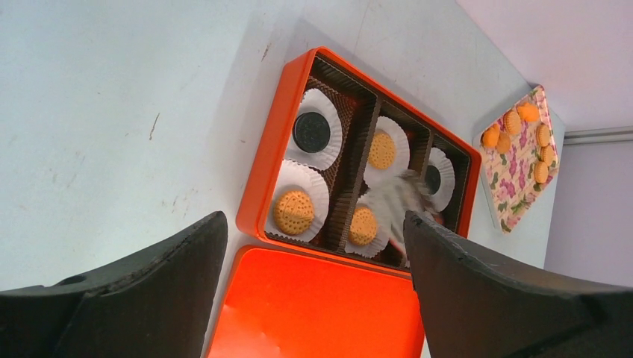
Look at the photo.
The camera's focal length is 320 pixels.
(1) how far from the lid at (310, 306) are the gripper tips right now
1. 26.4cm
2. 16.9cm
3. 41.2cm
Solution: 1
(2) Tell me the distance from the viewpoint to the golden cookie at (363, 229).
1. 40.4cm
2. 61.1cm
Solution: 1
(3) sideways move needed to align with the golden cookie at (363, 229)?
1. right by 5.9cm
2. left by 5.9cm
Solution: 1
